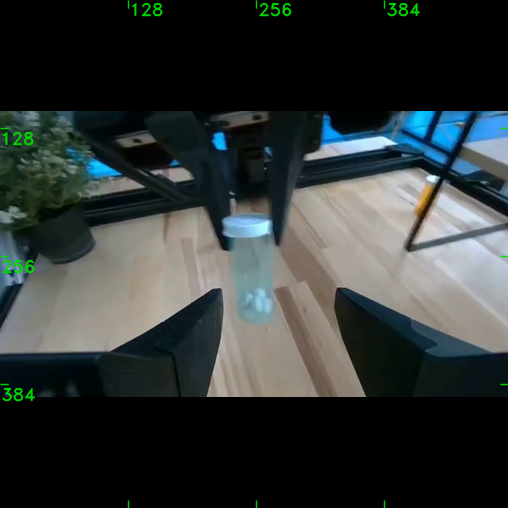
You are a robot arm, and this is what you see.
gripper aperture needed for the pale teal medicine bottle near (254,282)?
approx. 24 millimeters
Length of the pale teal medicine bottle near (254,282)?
approx. 66 millimeters
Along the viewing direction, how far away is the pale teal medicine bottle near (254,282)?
approx. 145 millimeters
